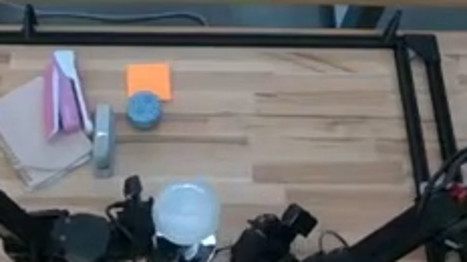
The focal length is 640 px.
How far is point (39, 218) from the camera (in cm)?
89.0
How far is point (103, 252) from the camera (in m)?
0.909
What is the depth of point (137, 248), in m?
0.901
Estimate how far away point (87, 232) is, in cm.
83.7
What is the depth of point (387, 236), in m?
0.729
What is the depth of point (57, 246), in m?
0.878
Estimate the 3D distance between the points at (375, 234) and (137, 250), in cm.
33.1
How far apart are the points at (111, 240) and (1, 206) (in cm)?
18.3
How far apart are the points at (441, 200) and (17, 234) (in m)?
0.517
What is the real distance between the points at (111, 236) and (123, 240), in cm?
2.4
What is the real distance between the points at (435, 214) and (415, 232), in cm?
3.3
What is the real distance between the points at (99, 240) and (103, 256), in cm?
8.3
